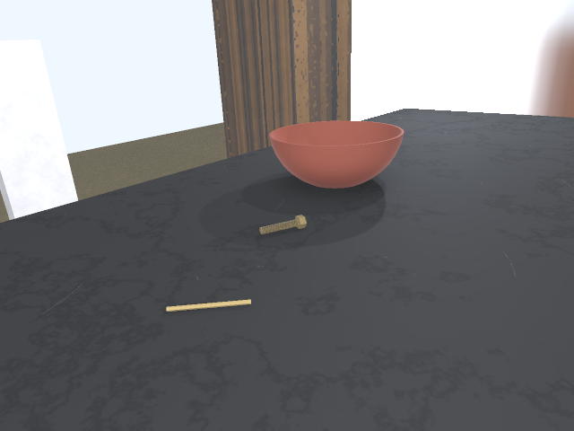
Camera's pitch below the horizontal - 22°
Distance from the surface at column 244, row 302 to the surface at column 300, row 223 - 14.6 cm
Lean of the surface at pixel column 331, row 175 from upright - 37°
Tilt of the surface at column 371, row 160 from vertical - 23°
